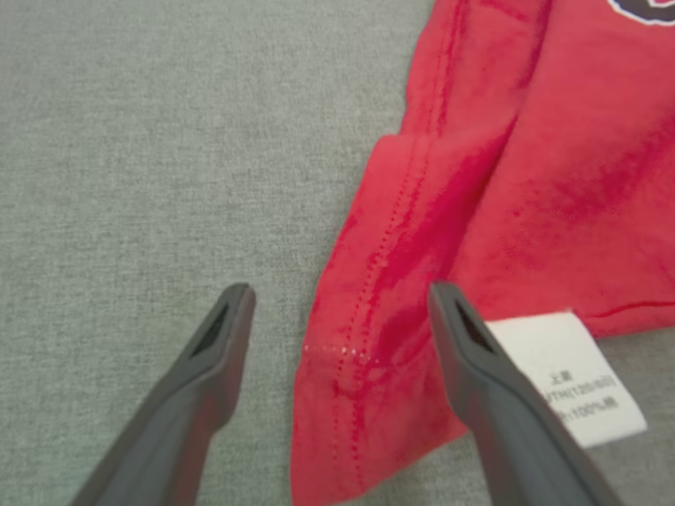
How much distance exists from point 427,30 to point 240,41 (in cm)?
8.6

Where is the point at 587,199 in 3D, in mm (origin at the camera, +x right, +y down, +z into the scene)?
(76, -16, 136)

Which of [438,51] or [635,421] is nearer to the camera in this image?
[635,421]

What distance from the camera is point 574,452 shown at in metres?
0.06

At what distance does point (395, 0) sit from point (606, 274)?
177 millimetres

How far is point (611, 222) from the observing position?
14.2 centimetres

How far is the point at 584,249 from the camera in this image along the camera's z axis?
135 millimetres

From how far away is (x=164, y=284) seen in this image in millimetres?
133

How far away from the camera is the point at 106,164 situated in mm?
152

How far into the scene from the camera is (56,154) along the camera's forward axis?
0.15m

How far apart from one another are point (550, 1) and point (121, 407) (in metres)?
0.25

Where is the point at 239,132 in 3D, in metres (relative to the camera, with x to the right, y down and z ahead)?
(-0.037, -0.045, 0.164)

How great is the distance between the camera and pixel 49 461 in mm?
112

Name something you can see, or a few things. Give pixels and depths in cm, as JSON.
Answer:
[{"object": "white care label", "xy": [566, 374], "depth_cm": 10.4}]

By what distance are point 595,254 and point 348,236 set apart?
0.249 ft

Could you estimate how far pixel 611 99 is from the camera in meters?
0.15

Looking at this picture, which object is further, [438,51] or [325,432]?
[438,51]

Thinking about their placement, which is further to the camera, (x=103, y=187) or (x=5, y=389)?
(x=103, y=187)
